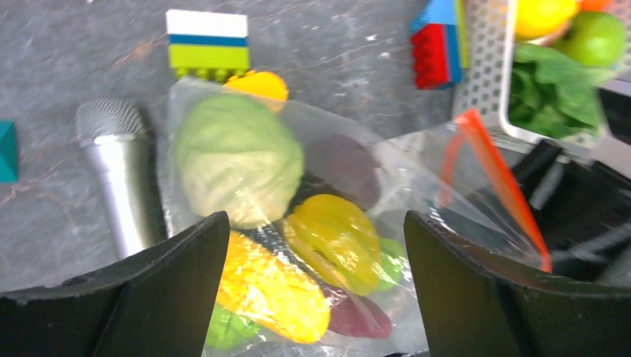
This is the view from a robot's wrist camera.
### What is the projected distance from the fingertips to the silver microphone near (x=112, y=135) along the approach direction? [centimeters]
Looks like 9.4 cm.

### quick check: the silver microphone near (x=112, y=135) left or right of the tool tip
Left, as far as I can tell.

